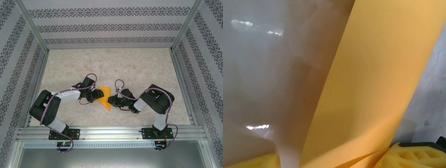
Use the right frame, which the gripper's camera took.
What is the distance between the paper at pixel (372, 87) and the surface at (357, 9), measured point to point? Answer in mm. 43 mm.
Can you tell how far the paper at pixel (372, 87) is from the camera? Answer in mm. 110 mm.
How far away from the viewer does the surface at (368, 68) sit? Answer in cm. 10.4 cm.
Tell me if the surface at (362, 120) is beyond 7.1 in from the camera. No.
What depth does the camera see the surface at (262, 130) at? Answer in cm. 8.5 cm.
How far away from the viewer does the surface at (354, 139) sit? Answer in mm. 113 mm.
